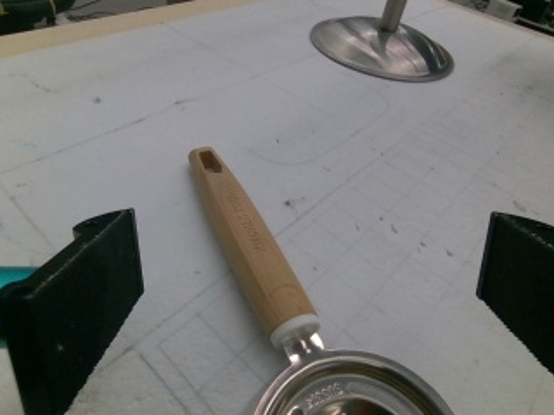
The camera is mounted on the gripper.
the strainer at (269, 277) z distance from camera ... 14.9 centimeters
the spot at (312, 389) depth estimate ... 13.5 centimeters
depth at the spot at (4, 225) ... 17.1 centimeters
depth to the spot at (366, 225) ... 20.4 centimeters
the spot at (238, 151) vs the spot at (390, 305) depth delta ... 6.5 centimeters
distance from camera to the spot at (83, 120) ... 23.6 centimeters
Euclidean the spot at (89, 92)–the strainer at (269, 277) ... 20.1 centimeters
